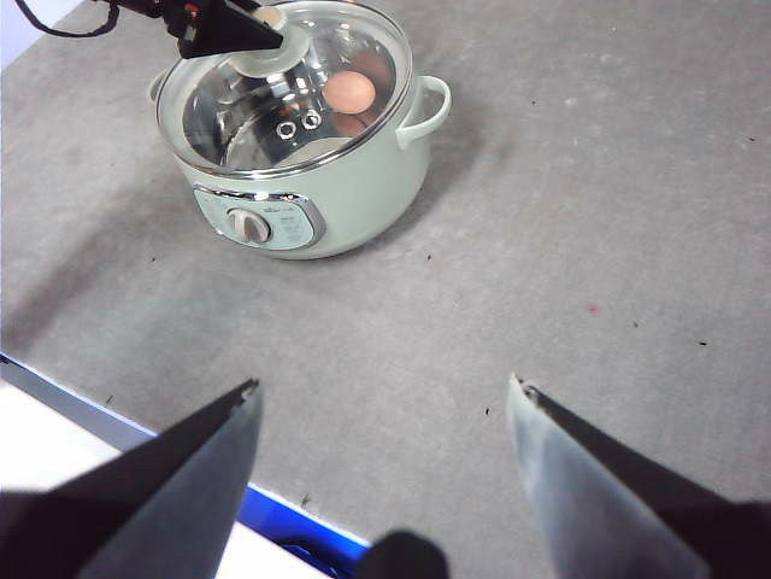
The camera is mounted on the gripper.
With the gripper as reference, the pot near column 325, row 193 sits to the left.
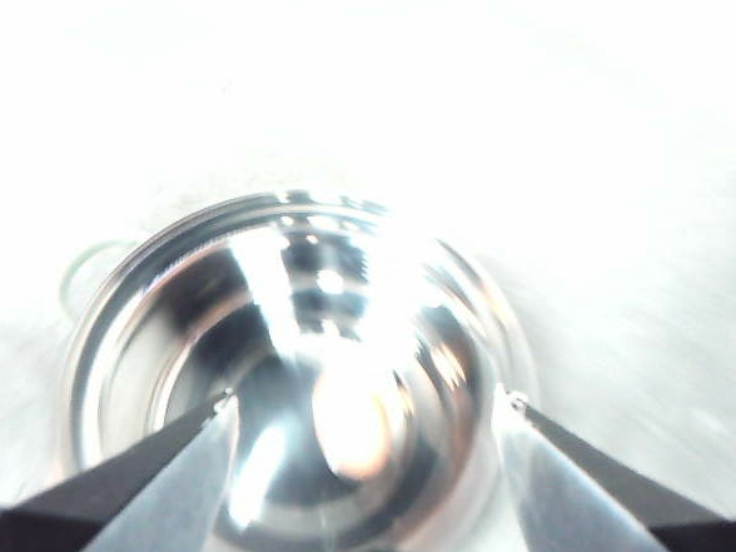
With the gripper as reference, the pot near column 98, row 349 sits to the left.
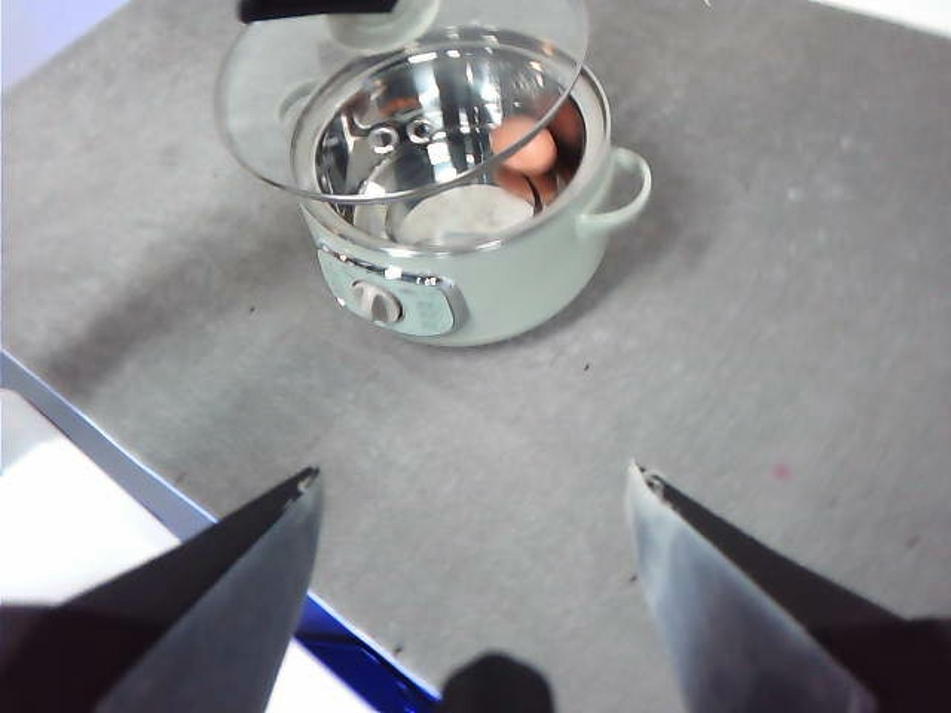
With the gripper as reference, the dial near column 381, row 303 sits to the left.
